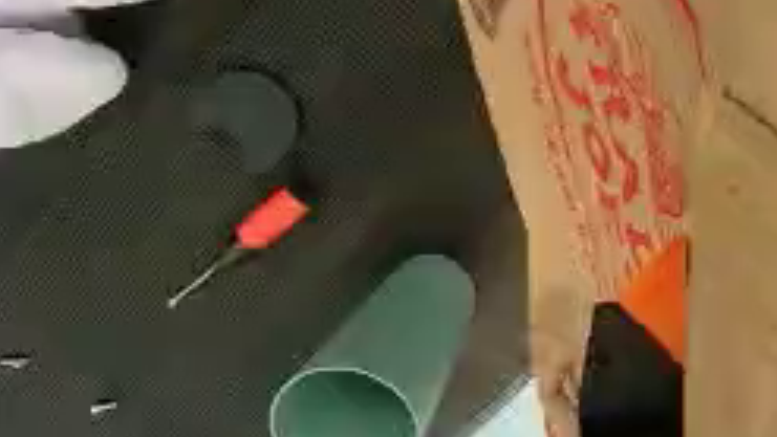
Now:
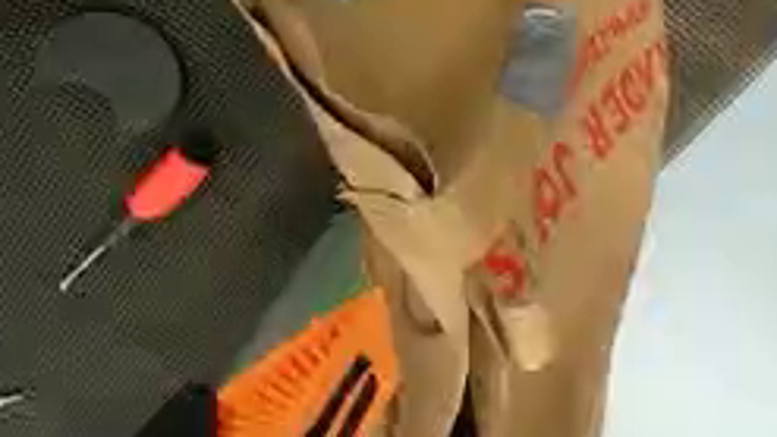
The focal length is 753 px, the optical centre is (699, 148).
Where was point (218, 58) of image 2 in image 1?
[331, 115]
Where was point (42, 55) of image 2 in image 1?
[193, 103]
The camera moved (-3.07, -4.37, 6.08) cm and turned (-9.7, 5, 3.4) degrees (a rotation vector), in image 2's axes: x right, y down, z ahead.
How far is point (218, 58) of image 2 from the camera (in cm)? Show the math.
In image 1: (331, 115)
Lens distortion: small
With the camera's turn undone = (331, 115) rotated by (9.7, -5, -3.4) degrees = (232, 6)
Parallax in y = 6 - 58 = -52 px
Pixels from centre = 6 - 148 = -142 px
Depth = (focal length × move down - pixels from centre × move ahead) / parallax = (753 × (-4.37) - (-142) × 6.08) / (-52) = (-3290.61 - (-863.36)) / (-52) = -2427.25 / (-52) = 46.7 cm
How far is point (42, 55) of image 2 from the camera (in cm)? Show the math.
In image 1: (193, 103)
Lens distortion: too large to triangulate
Depth ≈ 44.2 cm
